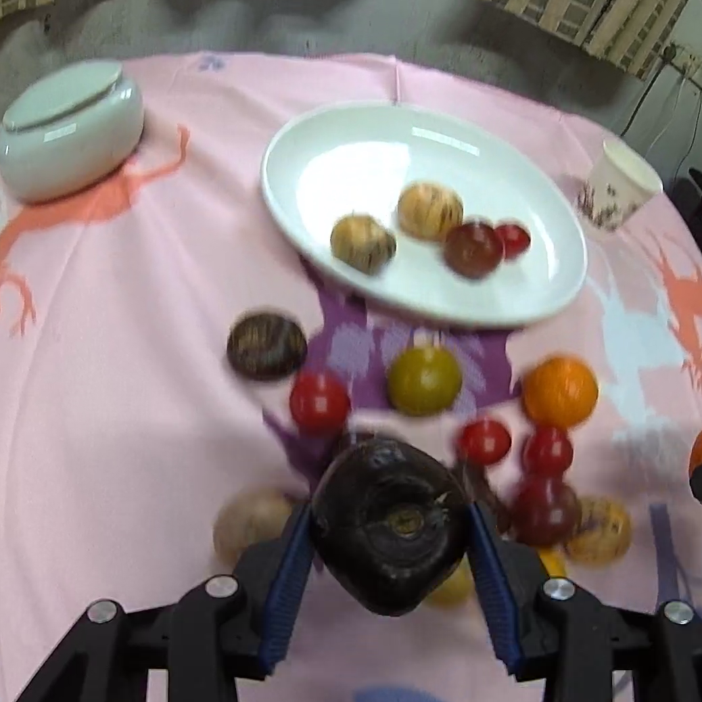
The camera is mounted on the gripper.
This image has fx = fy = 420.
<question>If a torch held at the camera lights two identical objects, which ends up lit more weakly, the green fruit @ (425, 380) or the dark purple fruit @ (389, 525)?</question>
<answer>the green fruit</answer>
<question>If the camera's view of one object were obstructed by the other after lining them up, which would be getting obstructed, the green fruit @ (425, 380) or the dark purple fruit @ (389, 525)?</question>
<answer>the green fruit</answer>
